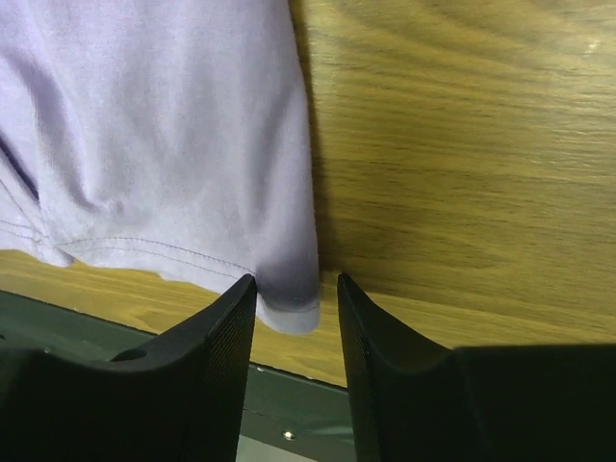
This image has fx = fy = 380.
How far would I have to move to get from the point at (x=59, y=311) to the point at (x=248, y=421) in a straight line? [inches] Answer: 6.5 inches
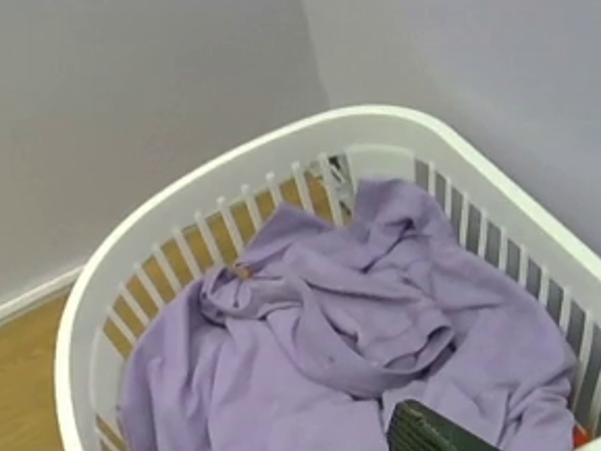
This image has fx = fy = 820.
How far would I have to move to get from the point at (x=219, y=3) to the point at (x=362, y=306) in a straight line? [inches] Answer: 12.6 inches
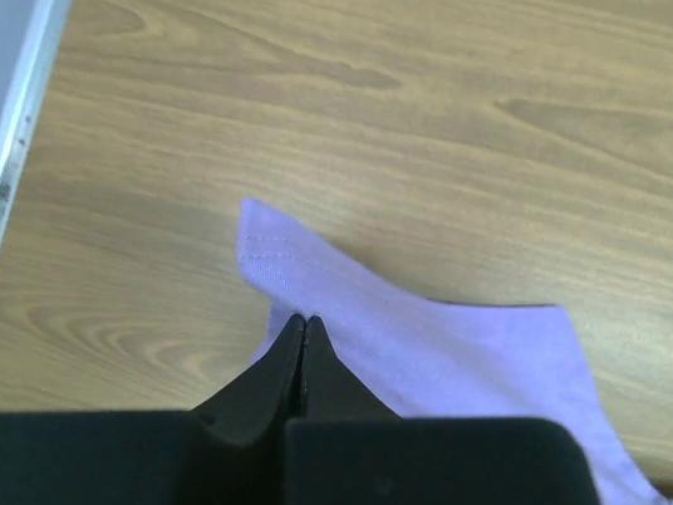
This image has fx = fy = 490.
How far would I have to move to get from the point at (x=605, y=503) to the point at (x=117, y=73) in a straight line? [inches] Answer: 12.8 inches
